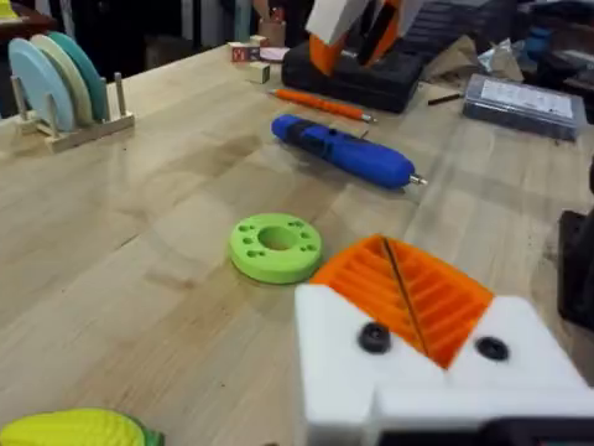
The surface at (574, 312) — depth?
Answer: 42.1 cm
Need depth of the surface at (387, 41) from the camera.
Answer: 51.7 cm
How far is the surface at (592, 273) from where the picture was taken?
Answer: 43.7 cm
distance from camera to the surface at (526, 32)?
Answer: 163.2 cm
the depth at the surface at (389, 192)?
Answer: 56.7 cm
